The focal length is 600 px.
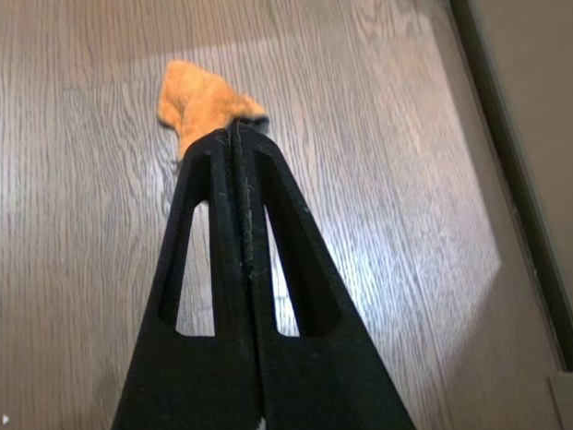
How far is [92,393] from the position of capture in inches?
24.60

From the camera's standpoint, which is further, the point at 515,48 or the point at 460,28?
the point at 460,28

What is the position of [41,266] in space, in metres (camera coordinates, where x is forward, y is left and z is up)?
(0.646, 0.282, -0.059)

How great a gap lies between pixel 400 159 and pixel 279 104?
0.515 ft

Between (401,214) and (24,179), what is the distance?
1.456 ft

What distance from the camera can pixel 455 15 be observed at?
767mm

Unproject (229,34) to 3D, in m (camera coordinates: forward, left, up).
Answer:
(0.736, 0.075, 0.231)

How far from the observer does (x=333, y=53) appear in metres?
0.746

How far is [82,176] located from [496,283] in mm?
486

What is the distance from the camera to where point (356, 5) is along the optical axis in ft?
2.518

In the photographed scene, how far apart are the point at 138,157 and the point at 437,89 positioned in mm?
374

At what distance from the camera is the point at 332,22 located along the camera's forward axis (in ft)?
2.483

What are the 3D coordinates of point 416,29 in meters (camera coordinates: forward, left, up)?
(0.771, -0.159, 0.236)

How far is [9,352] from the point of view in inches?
24.51

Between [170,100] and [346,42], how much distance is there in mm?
235

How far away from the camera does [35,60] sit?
2.293 feet

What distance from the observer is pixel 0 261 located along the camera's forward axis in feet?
2.104

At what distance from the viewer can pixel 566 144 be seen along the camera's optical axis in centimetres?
62.6

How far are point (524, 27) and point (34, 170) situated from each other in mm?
564
